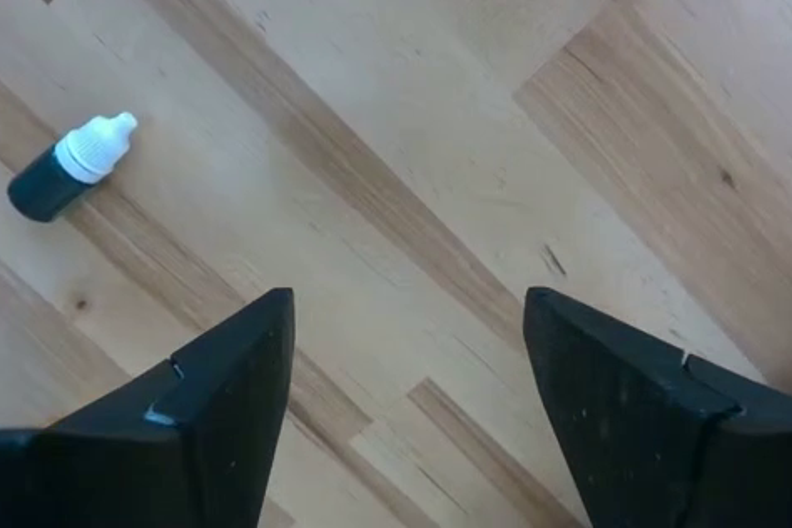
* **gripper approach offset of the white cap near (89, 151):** 7.6 centimeters
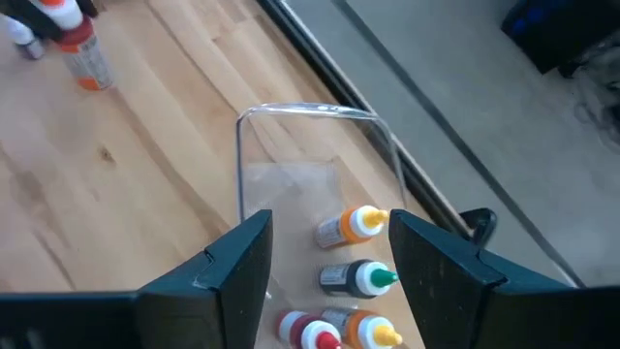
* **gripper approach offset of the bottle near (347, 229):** 16.4 centimeters
